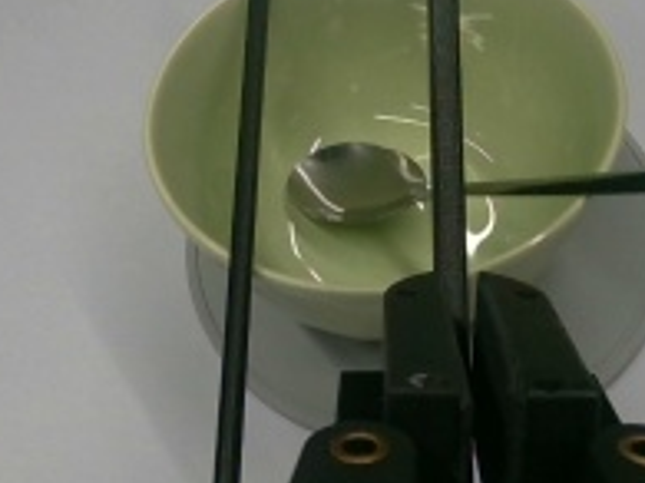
Q1. Depth estimate for the green bowl at <388, 130>, please.
1: 5 inches
2: 30 inches
3: 10 inches
4: 17 inches
A1. 3

Q2. Length of the straight line joining the spot at pixel <18, 34> and the green bowl at <388, 130>?
1: 3 inches
2: 2 inches
3: 7 inches
A2. 3

Q3. What's the z-distance of the spot at pixel <272, 282> from the camera?
1: 22 inches
2: 3 inches
3: 12 inches
4: 6 inches
A3. 4

